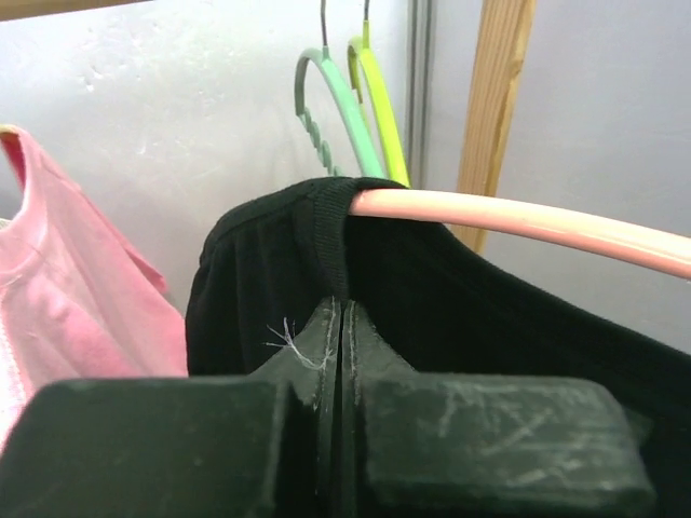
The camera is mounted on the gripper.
Would you say the point at x=15, y=100 sits under 32 in away from the camera? Answer: Yes
camera to the point at x=520, y=187 distance pls
(in inches) Number only. Answer: 24.3
Distance from the point at x=435, y=210 to the point at x=520, y=187 in inches? Number only. Answer: 21.9
How much distance separates the camera from the point at x=558, y=85 in inches? Number only. Answer: 20.2
Depth of the point at x=435, y=210 from the viewer in inches? Number only. Answer: 4.8
